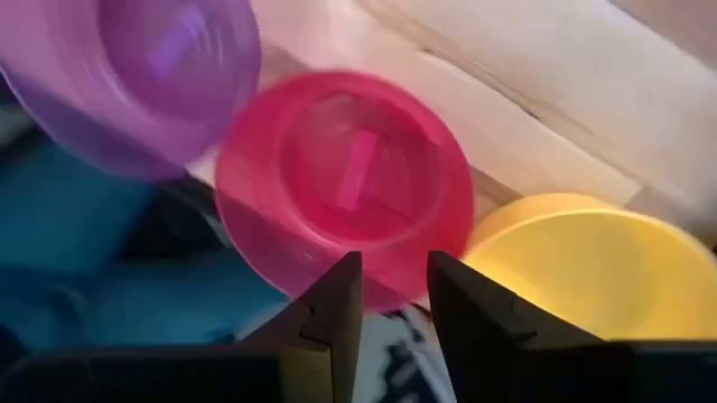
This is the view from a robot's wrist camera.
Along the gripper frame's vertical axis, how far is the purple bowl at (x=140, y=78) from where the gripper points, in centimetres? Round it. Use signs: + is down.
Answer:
-5
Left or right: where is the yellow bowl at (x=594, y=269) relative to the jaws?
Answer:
right
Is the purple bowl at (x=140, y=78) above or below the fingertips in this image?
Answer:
above
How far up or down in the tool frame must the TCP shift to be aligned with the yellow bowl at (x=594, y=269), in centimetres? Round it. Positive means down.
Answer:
5
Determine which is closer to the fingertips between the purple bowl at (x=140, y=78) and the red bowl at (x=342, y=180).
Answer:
red bowl
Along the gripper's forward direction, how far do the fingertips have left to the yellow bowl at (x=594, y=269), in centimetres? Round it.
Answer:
8
